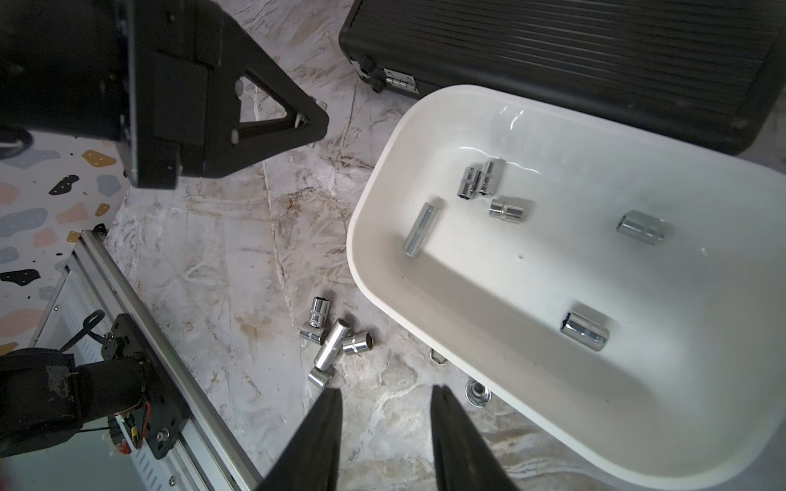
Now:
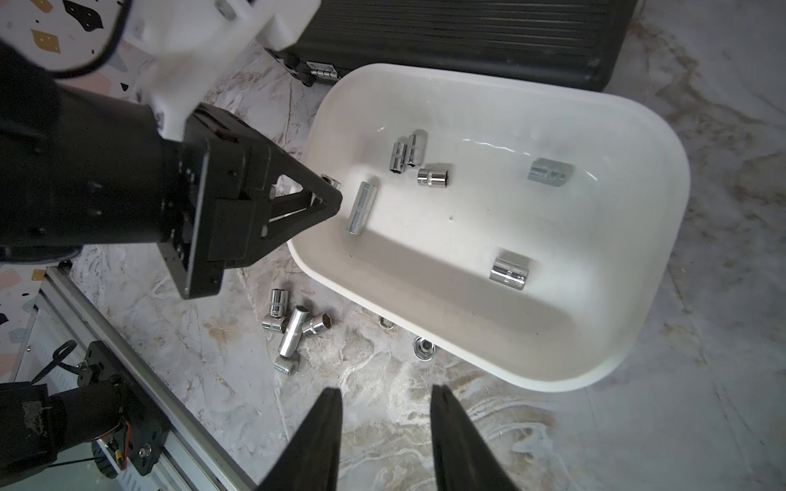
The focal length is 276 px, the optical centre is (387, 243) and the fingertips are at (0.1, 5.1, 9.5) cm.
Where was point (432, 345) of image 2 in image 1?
[486, 389]
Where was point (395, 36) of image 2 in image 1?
[495, 58]
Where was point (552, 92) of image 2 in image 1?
[674, 147]
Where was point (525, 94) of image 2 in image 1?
[640, 144]
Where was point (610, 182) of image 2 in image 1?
[721, 253]
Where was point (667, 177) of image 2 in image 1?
out of view
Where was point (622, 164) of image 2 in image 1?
[746, 239]
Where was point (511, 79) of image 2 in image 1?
[627, 126]
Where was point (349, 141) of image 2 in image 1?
[419, 159]
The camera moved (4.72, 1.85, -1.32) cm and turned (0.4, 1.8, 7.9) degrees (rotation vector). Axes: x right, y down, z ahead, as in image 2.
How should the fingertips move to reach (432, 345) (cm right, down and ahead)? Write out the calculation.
Match in image 1: (486, 389)
Lens distortion: small
Without the rotation = (486, 389) rotated by (-0.4, -1.8, -7.9) degrees = (496, 375)
Shift in x = 496 - 432 = 64 px
Pixels from centre = 496 - 387 = 109 px
Depth = (focal length * move right - pixels from centre * move ahead) / shift = (276 * 4.72 - 109 * (-1.32)) / 64 = (1302.72 - (-143.88)) / 64 = 1446.6 / 64 = 22.6 cm
Right of the camera ≈ 3.7 cm
Down from the camera ≈ 7.7 cm
From the fingertips = (right, down, depth) - fingertips = (3.7, 7.7, 22.6) - (0.1, 5.1, 9.5) = (3.6, 2.6, 13.1) cm
If I closed now, would that point be between the fingertips? no
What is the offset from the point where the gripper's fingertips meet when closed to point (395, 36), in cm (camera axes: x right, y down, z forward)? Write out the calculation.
Match in image 1: (495, 58)
Lens distortion: small
Without the rotation = (495, 58) rotated by (-0.4, -1.8, -7.9) degrees = (459, 50)
Shift in x = 459 - 395 = 64 px
Pixels from centre = 459 - 387 = 72 px
Depth = (focal length * move right - pixels from centre * move ahead) / shift = (276 * 4.72 - 72 * (-1.32)) / 64 = (1302.72 - (-95.04)) / 64 = 1397.76 / 64 = 21.8 cm
Right of the camera ≈ 0.7 cm
Down from the camera ≈ -15.3 cm
From the fingertips = (right, down, depth) - fingertips = (0.7, -15.3, 21.8) - (0.1, 5.1, 9.5) = (0.6, -20.4, 12.3) cm
If I closed now, would that point be between the fingertips? no
